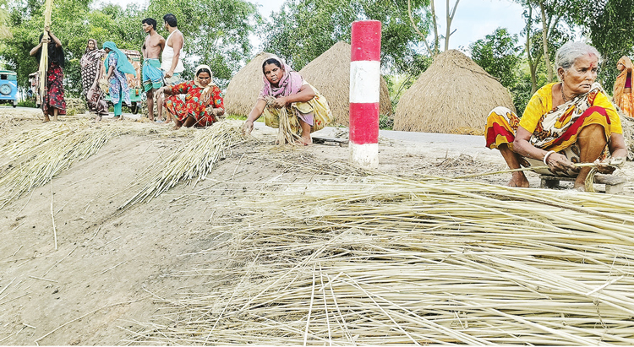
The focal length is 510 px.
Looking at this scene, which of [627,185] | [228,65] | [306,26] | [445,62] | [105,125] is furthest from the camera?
[228,65]

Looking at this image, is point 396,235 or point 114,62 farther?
point 114,62

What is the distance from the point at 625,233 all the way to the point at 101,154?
175 inches

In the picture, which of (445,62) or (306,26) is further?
(306,26)

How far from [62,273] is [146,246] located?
494mm

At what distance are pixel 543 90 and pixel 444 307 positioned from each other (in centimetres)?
182

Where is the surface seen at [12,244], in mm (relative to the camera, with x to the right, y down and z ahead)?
(-2066, 481, 3436)

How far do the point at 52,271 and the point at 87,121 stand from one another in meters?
4.41

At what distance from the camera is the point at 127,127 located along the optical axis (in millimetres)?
5707

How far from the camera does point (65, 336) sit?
2174 mm

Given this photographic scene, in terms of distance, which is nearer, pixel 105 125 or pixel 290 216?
pixel 290 216

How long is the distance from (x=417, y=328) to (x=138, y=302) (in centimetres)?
128

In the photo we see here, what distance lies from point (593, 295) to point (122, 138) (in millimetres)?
4840

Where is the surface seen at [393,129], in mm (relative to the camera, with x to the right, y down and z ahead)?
(1657, -952, 10977)

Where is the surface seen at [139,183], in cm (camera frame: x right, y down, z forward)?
(-132, 8, 376)

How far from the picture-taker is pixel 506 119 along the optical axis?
9.73 ft

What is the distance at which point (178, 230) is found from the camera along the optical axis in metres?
2.76

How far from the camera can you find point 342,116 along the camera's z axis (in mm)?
11898

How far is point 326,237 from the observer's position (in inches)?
79.7

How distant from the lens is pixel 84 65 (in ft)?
29.8

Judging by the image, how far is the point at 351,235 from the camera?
75.3 inches

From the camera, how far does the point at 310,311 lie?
1.57m

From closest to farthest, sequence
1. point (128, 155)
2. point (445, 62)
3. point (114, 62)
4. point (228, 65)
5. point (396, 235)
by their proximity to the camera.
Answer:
point (396, 235) < point (128, 155) < point (114, 62) < point (445, 62) < point (228, 65)
